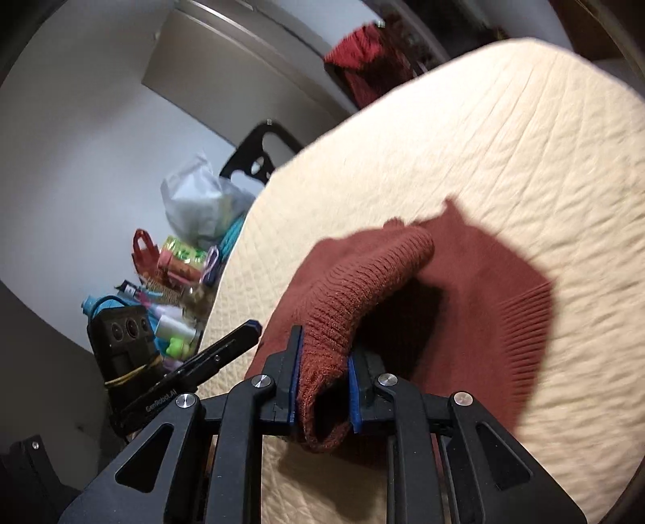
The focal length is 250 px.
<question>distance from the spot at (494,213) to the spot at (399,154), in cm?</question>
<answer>20.0</answer>
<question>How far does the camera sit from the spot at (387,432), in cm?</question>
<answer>6.7</answer>
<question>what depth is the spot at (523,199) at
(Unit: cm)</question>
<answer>15.8</answer>
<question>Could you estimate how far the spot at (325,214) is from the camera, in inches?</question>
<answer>15.9</answer>
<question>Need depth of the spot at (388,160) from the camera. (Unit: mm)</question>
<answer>344</answer>
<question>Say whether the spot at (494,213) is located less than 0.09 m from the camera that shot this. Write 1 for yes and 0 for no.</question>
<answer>0</answer>
